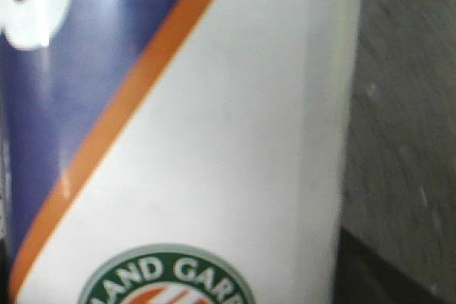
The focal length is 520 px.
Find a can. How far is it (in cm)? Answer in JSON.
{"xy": [172, 15], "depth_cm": 6.3}
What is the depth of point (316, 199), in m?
0.076
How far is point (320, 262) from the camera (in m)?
0.080
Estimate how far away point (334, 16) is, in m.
0.069
